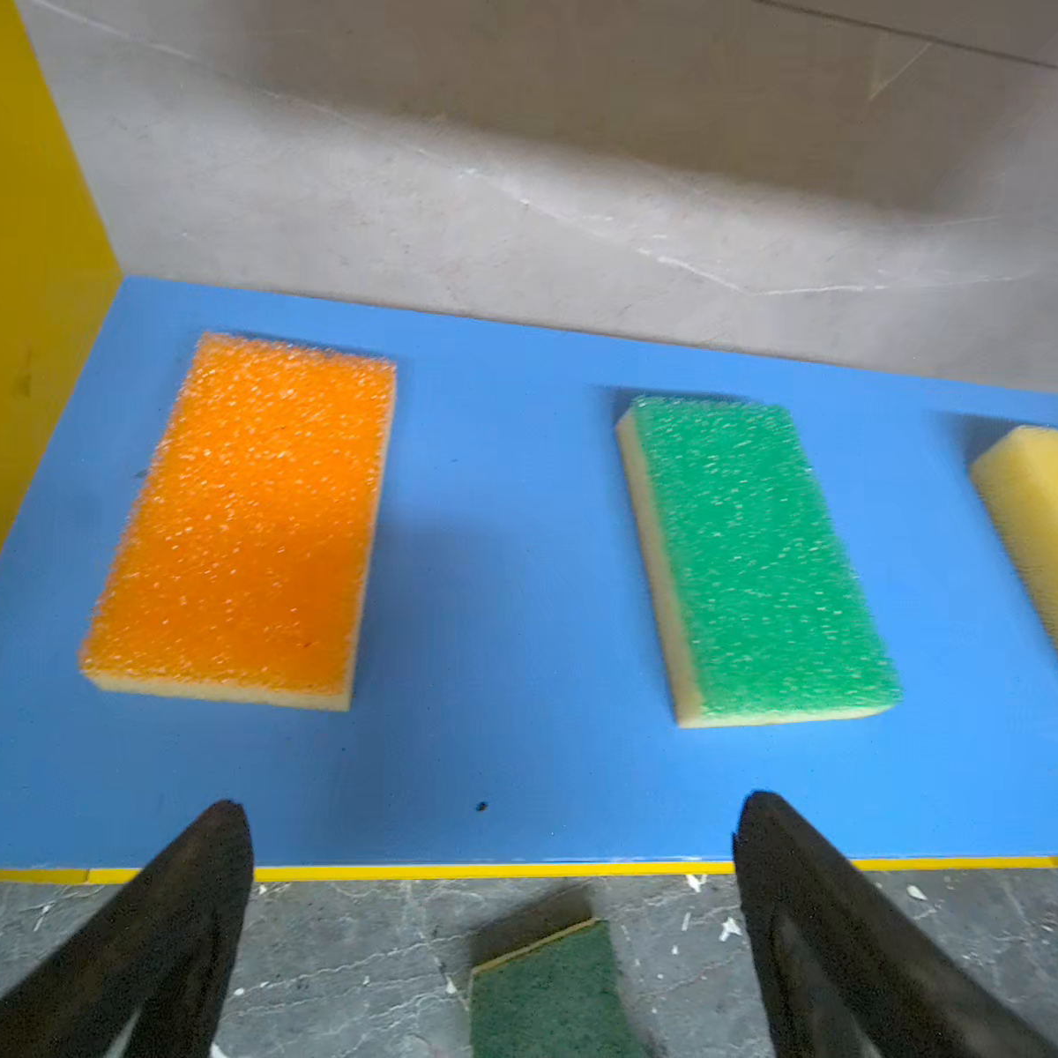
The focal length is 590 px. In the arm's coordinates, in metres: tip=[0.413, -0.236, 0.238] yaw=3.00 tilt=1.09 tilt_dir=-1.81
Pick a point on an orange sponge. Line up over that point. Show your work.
Orange sponge: at (229, 607)
Going straight down, the gripper lands at: (409, 915)
Error right in the picture ~ -0.065 m
Error up in the picture ~ 0.060 m
Picture right, in the arm's axes = (cos(yaw), sin(yaw)) = (cos(3.00), sin(3.00)) = (-0.990, 0.141)
Picture up, in the arm's axes = (-sin(yaw), cos(yaw)) = (-0.141, -0.990)
Move = error right * picture right + error up * picture up = -0.065 * (-0.990, 0.141) + 0.060 * (-0.141, -0.990) = (0.056, -0.069) m
New position = tip + move = (0.413, -0.236) + (0.056, -0.069) = (0.469, -0.305) m
Length of the move = sqrt(0.056**2 + (-0.069)**2) = 0.089 m
Lined up before moving (within 0.02 m)? 0.089 >= 0.02, so no
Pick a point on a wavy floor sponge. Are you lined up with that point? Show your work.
Wavy floor sponge: at (771, 637)
Going straight down, the gripper lands at: (409, 915)
Error right in the picture ~ 0.098 m
Error up in the picture ~ 0.062 m
Picture right, in the arm's axes = (cos(yaw), sin(yaw)) = (cos(3.00), sin(3.00)) = (-0.990, 0.141)
Picture up, in the arm's axes = (-sin(yaw), cos(yaw)) = (-0.141, -0.990)
Move = error right * picture right + error up * picture up = 0.098 * (-0.990, 0.141) + 0.062 * (-0.141, -0.990) = (-0.106, -0.048) m
New position = tip + move = (0.413, -0.236) + (-0.106, -0.048) = (0.307, -0.284) m
Length of the move = sqrt((-0.106)**2 + (-0.048)**2) = 0.116 m
Lined up (within 0.02 m)? 0.116 >= 0.02, so no
